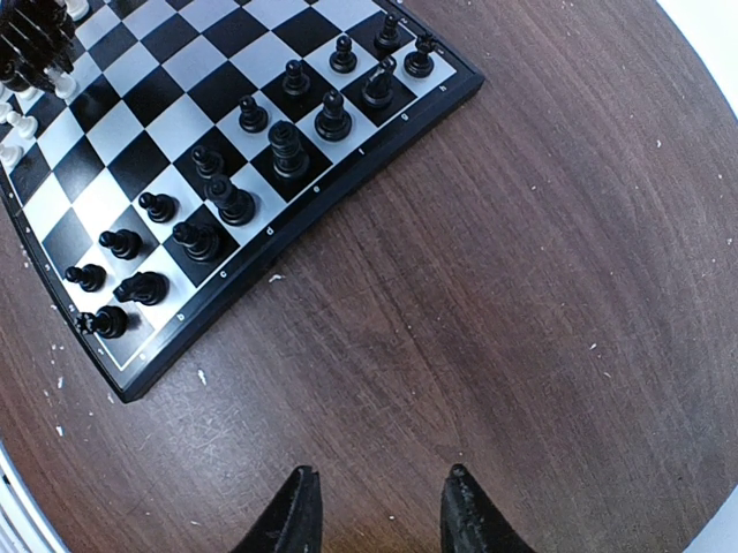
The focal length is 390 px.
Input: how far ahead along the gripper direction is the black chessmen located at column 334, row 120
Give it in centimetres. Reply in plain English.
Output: The gripper's remaining advance to be level with the black chessmen located at column 334, row 120 is 13.8 centimetres.
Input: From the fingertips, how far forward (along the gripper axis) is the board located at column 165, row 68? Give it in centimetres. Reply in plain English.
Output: Looking down the gripper's axis, the fingertips are behind the board located at column 165, row 68 by 16.2 centimetres.
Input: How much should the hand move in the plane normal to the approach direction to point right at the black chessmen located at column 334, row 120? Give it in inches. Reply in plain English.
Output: To center the black chessmen located at column 334, row 120 on the tool axis, the gripper moves 0.9 inches to the left and 3.3 inches up.
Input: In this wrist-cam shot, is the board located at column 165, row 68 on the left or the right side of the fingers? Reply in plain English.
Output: The side of the gripper that the board located at column 165, row 68 is on is the left.
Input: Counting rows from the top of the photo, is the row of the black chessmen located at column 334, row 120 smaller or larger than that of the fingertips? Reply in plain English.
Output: The row number is smaller for the black chessmen located at column 334, row 120.
